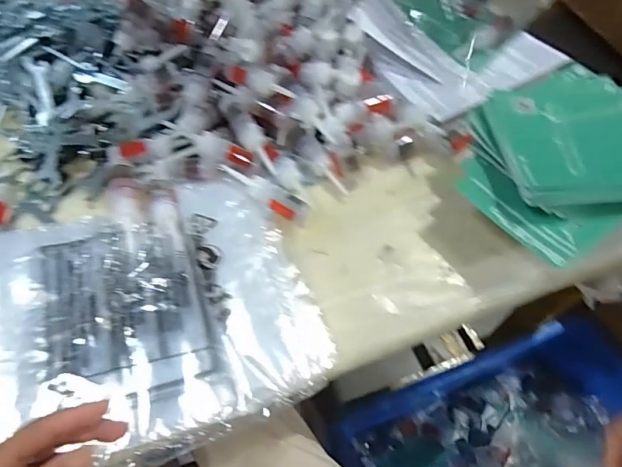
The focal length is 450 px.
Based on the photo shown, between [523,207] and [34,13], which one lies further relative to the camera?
[34,13]

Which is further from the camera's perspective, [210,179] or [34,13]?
[34,13]

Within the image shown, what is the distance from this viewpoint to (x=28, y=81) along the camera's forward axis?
0.547 meters

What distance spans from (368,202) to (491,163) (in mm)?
127

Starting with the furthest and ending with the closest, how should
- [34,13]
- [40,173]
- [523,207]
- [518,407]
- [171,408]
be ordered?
[518,407] → [34,13] → [40,173] → [523,207] → [171,408]

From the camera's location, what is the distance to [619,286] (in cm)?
58.8

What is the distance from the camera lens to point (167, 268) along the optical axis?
461mm

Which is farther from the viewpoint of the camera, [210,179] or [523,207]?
[210,179]

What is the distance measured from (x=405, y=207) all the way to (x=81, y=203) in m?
0.368

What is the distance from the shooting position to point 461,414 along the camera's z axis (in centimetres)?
85.8

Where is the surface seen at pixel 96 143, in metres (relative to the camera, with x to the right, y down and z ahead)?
(-0.260, -0.108, 0.531)

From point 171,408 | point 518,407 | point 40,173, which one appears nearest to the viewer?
point 171,408

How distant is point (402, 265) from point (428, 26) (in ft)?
1.116

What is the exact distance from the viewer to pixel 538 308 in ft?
2.463

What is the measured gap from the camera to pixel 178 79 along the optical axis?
552mm

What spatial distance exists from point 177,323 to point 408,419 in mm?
586

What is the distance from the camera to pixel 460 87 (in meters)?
0.571

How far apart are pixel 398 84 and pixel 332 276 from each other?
0.894ft

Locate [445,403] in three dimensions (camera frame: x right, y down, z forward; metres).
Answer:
(0.256, 0.329, 0.878)

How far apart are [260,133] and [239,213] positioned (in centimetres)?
9.4

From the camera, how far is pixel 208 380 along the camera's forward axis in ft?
1.331

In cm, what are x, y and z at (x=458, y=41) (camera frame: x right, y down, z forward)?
(18.7, -24.6, 60.8)

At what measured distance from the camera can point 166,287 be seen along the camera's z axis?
45.0 cm
